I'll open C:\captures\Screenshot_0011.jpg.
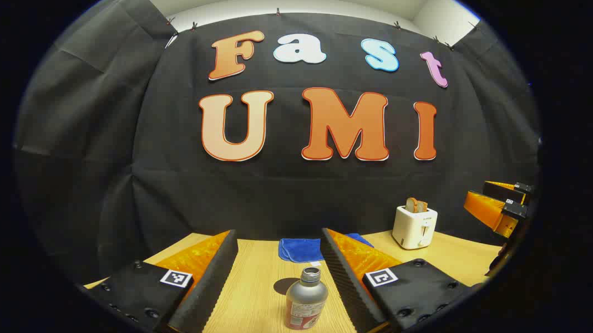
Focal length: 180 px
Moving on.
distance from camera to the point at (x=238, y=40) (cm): 54.9
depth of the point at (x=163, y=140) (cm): 53.1
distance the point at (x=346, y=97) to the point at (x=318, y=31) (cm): 41.5
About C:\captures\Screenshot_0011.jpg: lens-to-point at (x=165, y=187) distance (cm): 53.7
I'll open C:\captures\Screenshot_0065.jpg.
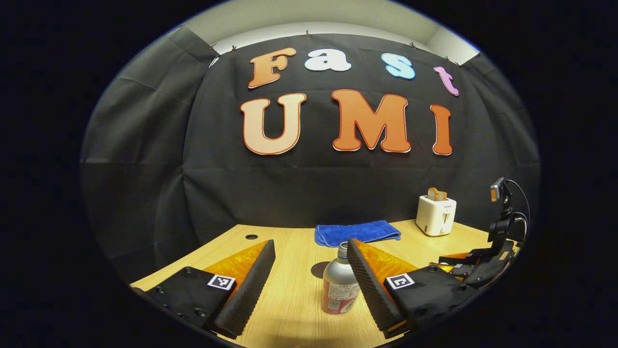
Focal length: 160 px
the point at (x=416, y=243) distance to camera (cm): 37.4
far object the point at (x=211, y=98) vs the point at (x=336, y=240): point at (x=211, y=98)
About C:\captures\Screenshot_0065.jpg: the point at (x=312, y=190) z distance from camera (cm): 58.2
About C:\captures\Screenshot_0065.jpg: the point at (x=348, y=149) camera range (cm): 55.4
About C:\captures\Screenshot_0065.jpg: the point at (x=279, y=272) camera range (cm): 30.7
